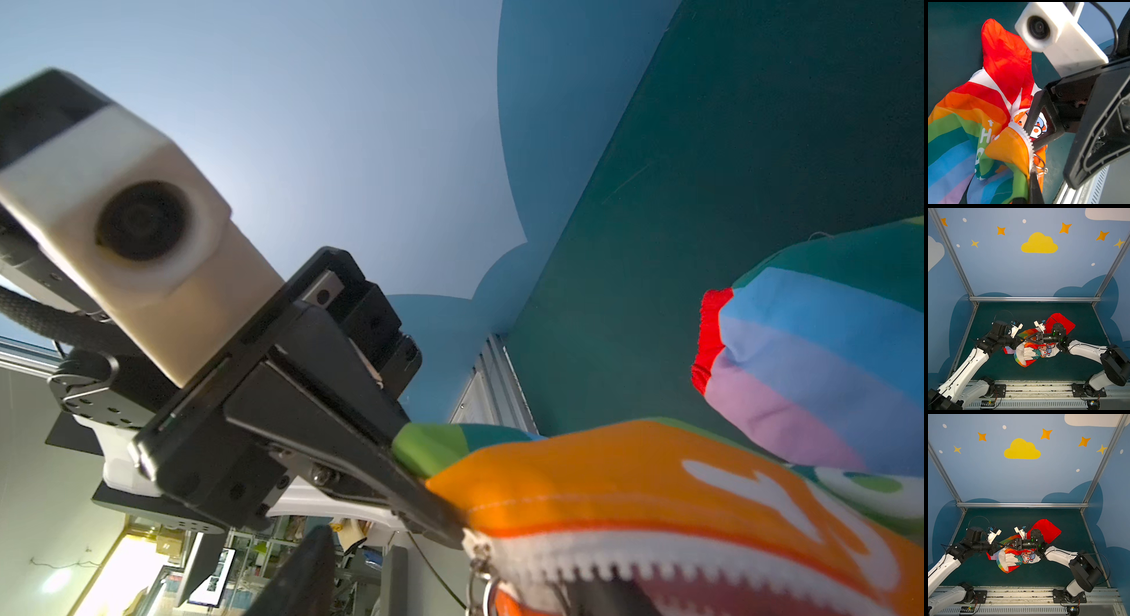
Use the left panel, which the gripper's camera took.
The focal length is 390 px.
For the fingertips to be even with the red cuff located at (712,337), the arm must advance 6.8 inches.
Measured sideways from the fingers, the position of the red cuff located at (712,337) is 7.5 inches to the right.
